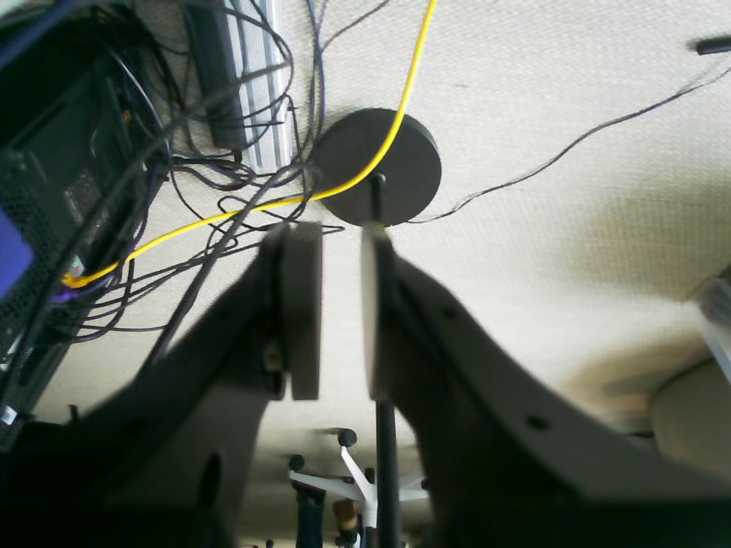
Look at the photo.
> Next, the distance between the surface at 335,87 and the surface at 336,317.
That's roughly 588 millimetres.
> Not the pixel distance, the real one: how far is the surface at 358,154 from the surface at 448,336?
I'd say 667 millimetres.
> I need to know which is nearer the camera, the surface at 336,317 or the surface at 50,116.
The surface at 50,116, I think.
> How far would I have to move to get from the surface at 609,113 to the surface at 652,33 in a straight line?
Estimated: 117 millimetres.
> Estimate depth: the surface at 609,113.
The surface at 609,113 sits about 673 millimetres away.
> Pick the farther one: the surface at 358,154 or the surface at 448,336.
My answer is the surface at 358,154.
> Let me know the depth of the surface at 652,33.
Estimated at 586 millimetres.
